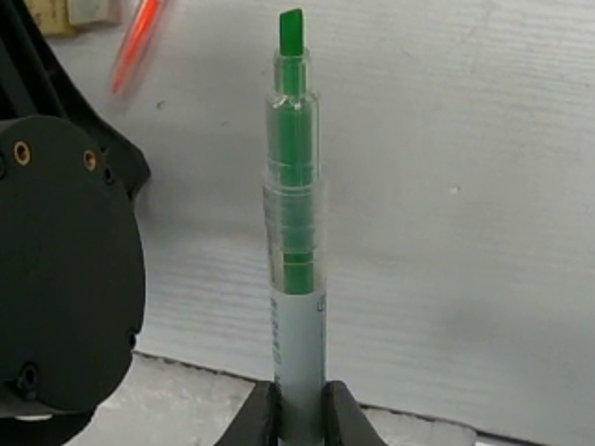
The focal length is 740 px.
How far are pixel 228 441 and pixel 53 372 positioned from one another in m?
0.041

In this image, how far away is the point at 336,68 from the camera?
31.0cm

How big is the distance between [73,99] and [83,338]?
14.7 centimetres

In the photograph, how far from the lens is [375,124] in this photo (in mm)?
306

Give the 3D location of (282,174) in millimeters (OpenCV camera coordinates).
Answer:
(-2, -7, 117)

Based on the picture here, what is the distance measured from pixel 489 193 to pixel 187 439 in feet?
0.571

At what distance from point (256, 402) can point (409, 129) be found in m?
0.192

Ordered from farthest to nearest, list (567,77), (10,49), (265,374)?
(265,374) > (567,77) > (10,49)

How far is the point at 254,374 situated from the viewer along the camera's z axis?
12.83 inches

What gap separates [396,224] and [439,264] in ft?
0.078

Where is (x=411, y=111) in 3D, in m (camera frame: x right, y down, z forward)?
(0.046, -0.045, 0.301)

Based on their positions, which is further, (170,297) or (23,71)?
(170,297)

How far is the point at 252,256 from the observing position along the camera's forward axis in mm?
324

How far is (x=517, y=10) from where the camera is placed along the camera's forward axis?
287 mm

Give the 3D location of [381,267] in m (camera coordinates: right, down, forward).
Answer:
(0.035, 0.019, 0.307)

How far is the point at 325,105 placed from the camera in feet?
1.023

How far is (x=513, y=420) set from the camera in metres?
0.292

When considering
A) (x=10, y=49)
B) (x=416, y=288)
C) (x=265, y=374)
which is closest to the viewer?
(x=10, y=49)

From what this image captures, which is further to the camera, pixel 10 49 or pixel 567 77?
pixel 567 77

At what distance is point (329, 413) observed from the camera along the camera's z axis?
0.130 meters

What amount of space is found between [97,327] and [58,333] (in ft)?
0.039

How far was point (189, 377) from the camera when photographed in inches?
13.15

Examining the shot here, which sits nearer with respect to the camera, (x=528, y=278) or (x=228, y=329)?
(x=528, y=278)
